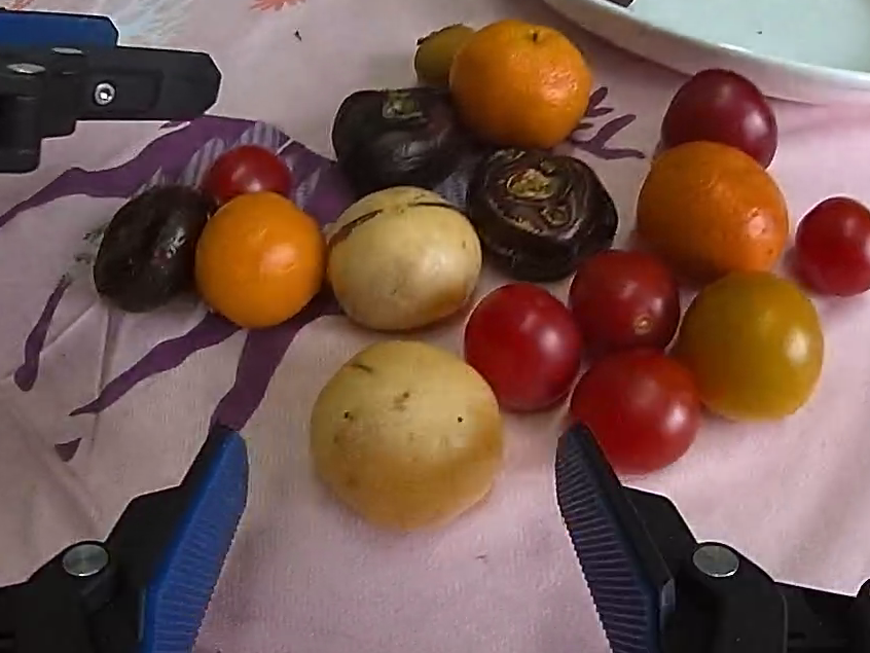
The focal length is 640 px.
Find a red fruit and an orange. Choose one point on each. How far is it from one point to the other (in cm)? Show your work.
Red fruit: pixel (717, 106), depth ≈ 17.3 cm
Orange: pixel (522, 78), depth ≈ 18.7 cm
Difference across the image ≈ 6.0 cm
Depth difference = 18.7 − 17.3 = 1.4 cm
Total distance = √(difference across the image² + depth difference²) = √(6.0² + 1.4²) = 6.2 cm
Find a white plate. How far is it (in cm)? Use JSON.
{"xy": [813, 9], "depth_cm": 26.5}
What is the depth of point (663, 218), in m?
0.159
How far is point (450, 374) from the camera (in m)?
0.131
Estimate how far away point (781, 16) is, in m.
0.259
